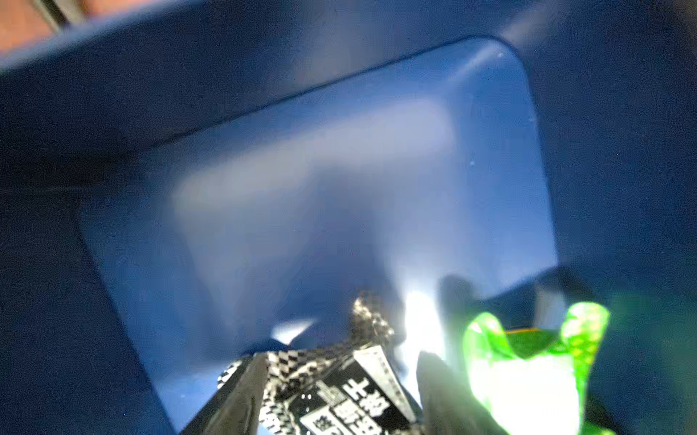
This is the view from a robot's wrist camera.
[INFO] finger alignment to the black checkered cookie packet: left 20 millimeters; down 9 millimeters
